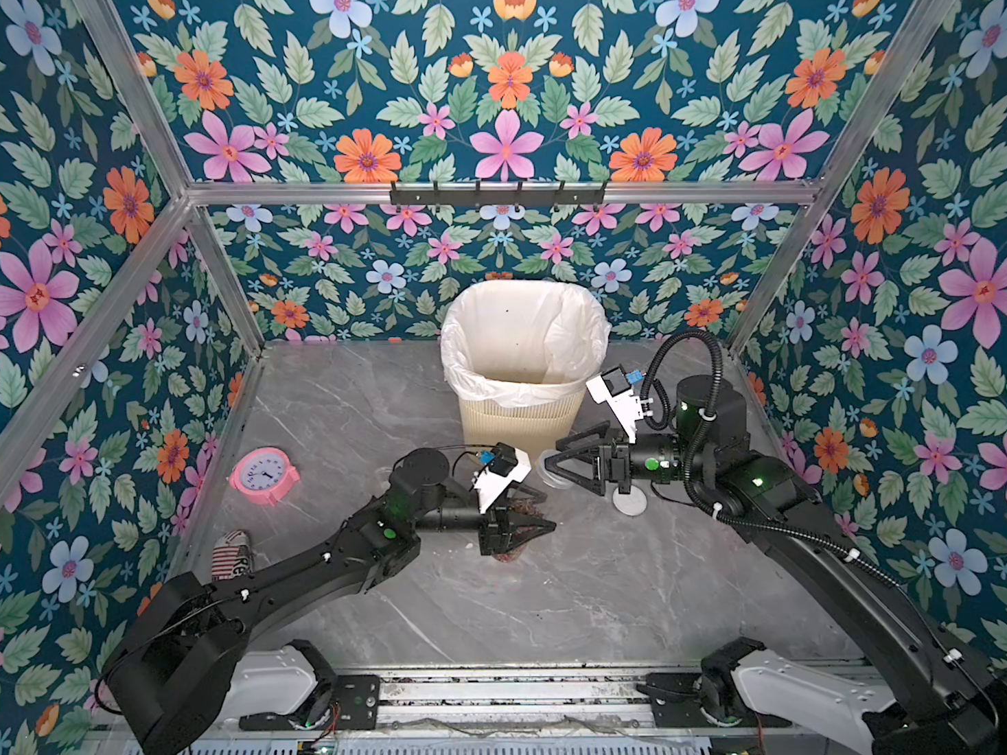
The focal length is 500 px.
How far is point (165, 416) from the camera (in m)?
0.922
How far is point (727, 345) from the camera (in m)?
1.243
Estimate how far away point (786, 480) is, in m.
0.517
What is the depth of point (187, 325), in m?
0.999
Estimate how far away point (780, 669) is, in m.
0.599
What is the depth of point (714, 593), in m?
0.856
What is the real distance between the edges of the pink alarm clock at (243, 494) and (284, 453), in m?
0.103
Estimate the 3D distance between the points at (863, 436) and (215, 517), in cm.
119.3
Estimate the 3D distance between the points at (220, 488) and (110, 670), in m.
0.593
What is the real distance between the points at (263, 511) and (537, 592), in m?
0.529
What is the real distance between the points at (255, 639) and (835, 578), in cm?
52.7
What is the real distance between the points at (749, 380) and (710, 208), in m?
0.449
